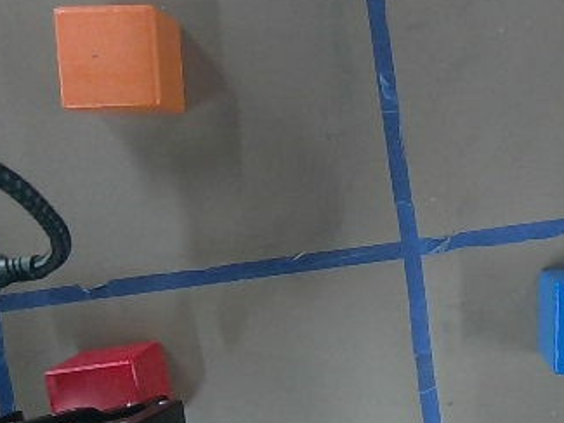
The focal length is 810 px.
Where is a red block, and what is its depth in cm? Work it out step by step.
Location: (129, 375)
Edge pixels: (48, 387), (166, 369)
Span in the image = √((166 - 48)² + (387 - 369)²) = 119 px
Real span ≈ 6.3 cm
Depth = focal length · real span / span in the image = 810 · 6.3 / 119 = 42.9 cm
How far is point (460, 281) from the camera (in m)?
0.463
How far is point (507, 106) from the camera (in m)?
0.447
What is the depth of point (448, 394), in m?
0.474
